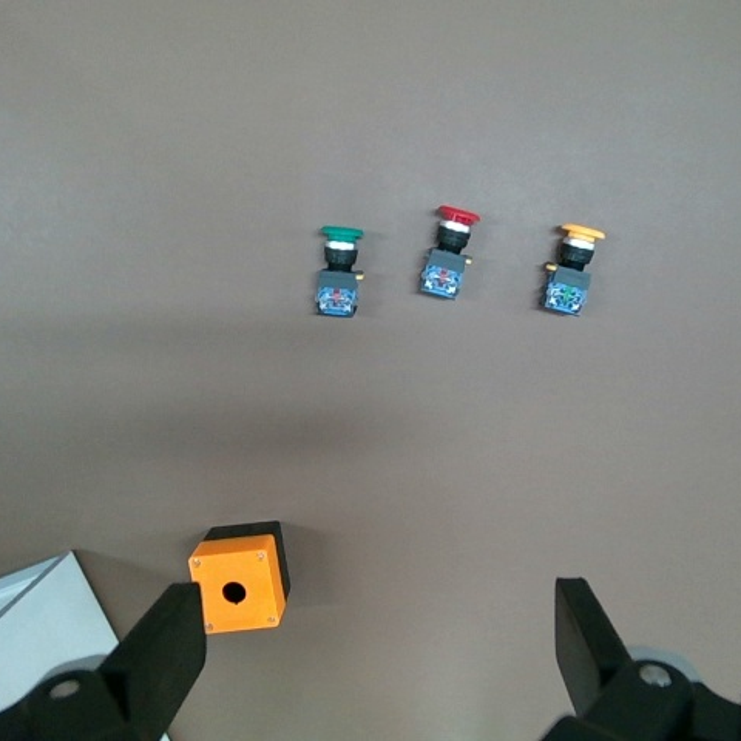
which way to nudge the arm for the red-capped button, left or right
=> Right for the red-capped button.
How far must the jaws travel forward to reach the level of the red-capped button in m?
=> The red-capped button: 0.375 m.
